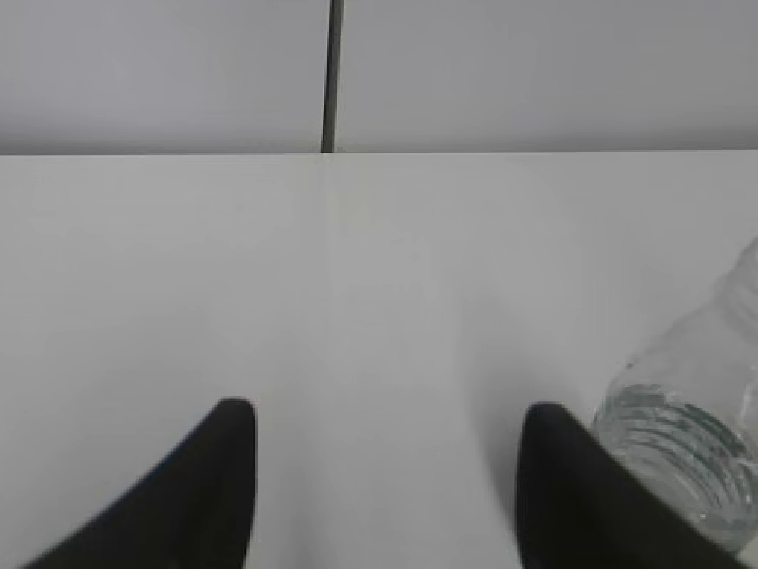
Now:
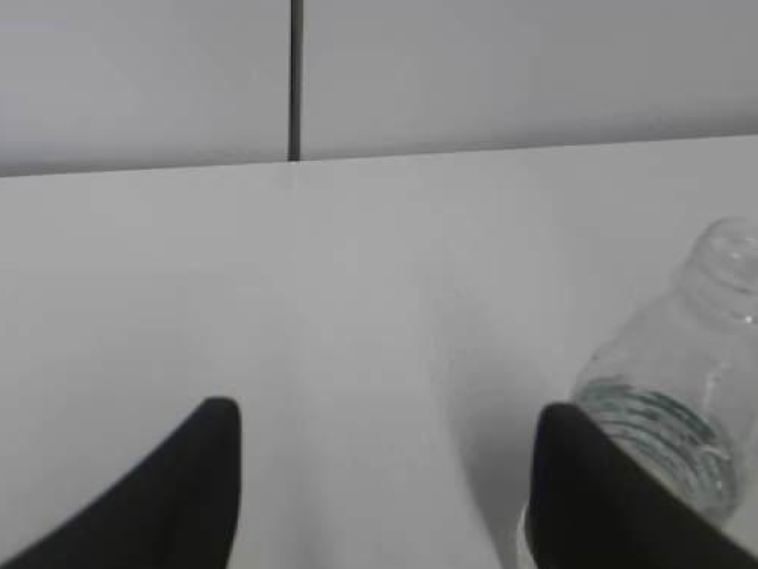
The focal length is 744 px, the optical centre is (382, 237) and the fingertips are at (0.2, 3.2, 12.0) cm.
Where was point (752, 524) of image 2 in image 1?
out of view
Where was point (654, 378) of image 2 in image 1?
[689, 389]
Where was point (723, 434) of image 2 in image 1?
[755, 449]
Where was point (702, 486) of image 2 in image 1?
[731, 499]
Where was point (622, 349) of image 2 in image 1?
[658, 358]
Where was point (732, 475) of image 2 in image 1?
out of view
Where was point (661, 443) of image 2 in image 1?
[690, 454]
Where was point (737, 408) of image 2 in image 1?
out of view
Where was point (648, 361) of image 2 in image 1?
[684, 372]
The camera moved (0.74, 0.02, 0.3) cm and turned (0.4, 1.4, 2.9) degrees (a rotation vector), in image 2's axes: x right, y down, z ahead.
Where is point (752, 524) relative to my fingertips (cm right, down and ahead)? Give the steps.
Match in image 1: out of view, so can't triangulate
Depth by eye ~ 32.0 cm
Right of the camera ~ 15.7 cm
Down from the camera ~ 12.2 cm
From the fingertips = (right, down, depth) - fingertips = (15.7, 12.2, 32.0) - (0.2, 3.2, 12.0) = (15.5, 9.0, 20.0) cm
If I closed now, would that point be between the fingertips? no
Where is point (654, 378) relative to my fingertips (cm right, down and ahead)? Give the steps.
Match in image 1: (689, 389)
Lens distortion: small
Corrected for the turn = (689, 389) rotated by (-0.4, -1.4, -2.9) degrees = (676, 378)
Parallax in x = 676 - 654 = 22 px
Pixels from centre = 676 - 382 = 294 px
Depth = (focal length * move right - pixels from centre * move ahead) / parallax = (744 * 0.74 - 294 * 0.3) / 22 = (550.56 - 88.2) / 22 = 462.36 / 22 = 21.0 cm
Right of the camera = (x - centre x) * depth / focal length = (654 - 382) * 21.0 / 744 = 7.7 cm
Down from the camera = (y - centre y) * depth / focal length = (378 - 237) * 21.0 / 744 = 4.0 cm
From the fingertips = (right, down, depth) - fingertips = (7.7, 4.0, 21.0) - (0.2, 3.2, 12.0) = (7.5, 0.8, 9.0) cm
If I closed now, would that point be between the fingertips? no
